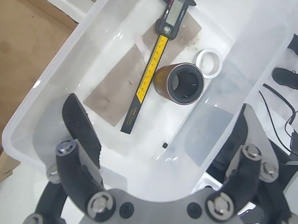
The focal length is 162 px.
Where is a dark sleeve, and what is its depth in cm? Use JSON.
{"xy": [183, 82], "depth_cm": 24.6}
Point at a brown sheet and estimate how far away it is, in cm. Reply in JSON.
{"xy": [108, 100], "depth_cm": 24.6}
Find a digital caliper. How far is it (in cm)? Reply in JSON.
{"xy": [163, 45], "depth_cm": 24.7}
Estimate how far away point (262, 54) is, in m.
0.212
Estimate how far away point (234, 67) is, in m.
0.251
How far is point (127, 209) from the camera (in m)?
0.061
